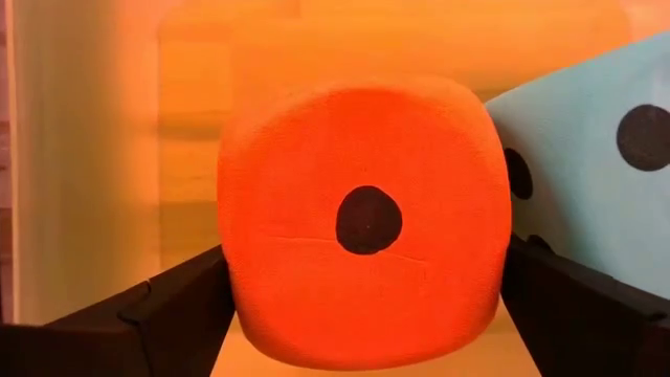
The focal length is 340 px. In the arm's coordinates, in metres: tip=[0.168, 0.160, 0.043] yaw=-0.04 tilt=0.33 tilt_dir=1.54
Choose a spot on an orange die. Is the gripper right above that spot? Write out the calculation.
Orange die: pixel (360, 219)
Where the gripper would land: (369, 250)
Gap right in the picture ≈ -0.003 m
Gap up in the picture ≈ 0.012 m
Picture right, in the arm's axes = (cos(yaw), sin(yaw)) = (cos(-0.04), sin(-0.04)) = (0.999, -0.040)
Picture up, in the arm's axes = (-sin(yaw), cos(yaw)) = (0.040, 0.999)
Move = gap right · picture right + gap up · picture up = -0.003 · (0.999, -0.040) + 0.012 · (0.040, 0.999) = (-0.003, 0.012) m
Goal = tip + move = (0.168, 0.160) + (-0.003, 0.012) = (0.165, 0.172) m
Length of the move = √((-0.003)² + 0.012²) = 0.012 m
Lined up (within 0.02 m)? 0.012 < 0.02, so yes
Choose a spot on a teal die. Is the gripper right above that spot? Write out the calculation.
Teal die: pixel (597, 157)
Where the gripper would land: (369, 250)
Gap right in the picture ≈ 0.054 m
Gap up in the picture ≈ 0.027 m
Picture right, in the arm's axes = (cos(yaw), sin(yaw)) = (cos(-0.04), sin(-0.04)) = (0.999, -0.040)
Picture up, in the arm's axes = (-sin(yaw), cos(yaw)) = (0.040, 0.999)
Move = gap right · picture right + gap up · picture up = 0.054 · (0.999, -0.040) + 0.027 · (0.040, 0.999) = (0.055, 0.025) m
Goal = tip + move = (0.168, 0.160) + (0.055, 0.025) = (0.223, 0.185) m
Length of the move = √(0.055² + 0.025²) = 0.060 m
Lined up (within 0.02 m)? 0.060 ≥ 0.02, so no
